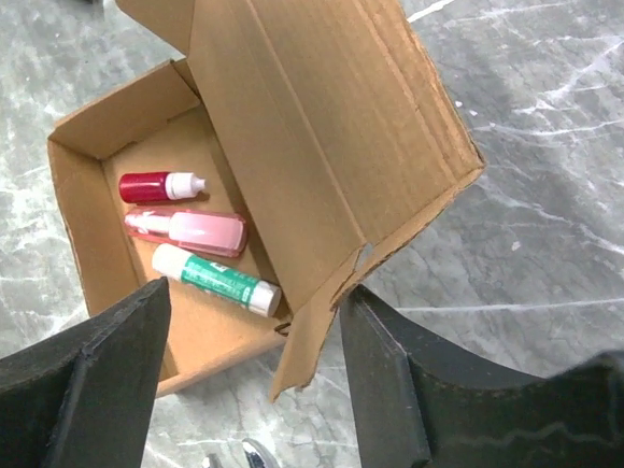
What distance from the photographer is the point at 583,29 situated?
0.292 meters

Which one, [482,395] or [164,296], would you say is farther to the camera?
[164,296]

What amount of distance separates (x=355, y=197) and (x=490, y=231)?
146mm

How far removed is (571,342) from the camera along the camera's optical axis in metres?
0.254

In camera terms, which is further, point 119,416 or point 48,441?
point 119,416

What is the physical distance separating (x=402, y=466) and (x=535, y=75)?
27.5cm

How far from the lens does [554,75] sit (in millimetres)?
289

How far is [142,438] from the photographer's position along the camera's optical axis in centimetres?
11.6

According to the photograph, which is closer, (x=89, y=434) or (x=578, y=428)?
(x=578, y=428)

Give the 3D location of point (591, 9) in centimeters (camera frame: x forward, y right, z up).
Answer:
(29.5, 16.8, 13.6)

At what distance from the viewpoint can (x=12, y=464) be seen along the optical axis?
58 millimetres

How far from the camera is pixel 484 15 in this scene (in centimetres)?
30.6

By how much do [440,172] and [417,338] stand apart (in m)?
0.045

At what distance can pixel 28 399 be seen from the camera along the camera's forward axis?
6.2 cm

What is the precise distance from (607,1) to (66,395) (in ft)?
1.153

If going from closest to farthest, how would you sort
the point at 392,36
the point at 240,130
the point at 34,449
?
the point at 34,449, the point at 392,36, the point at 240,130

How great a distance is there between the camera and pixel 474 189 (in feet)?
0.925

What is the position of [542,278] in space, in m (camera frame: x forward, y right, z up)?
(0.263, 0.124, -0.024)

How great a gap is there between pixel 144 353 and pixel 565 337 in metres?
0.223

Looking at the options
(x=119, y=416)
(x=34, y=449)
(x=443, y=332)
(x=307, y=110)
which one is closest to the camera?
(x=34, y=449)

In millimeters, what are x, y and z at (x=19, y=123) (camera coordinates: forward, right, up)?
(360, -238, 90)

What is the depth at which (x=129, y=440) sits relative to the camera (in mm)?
106

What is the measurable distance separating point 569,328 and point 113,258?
0.879 ft
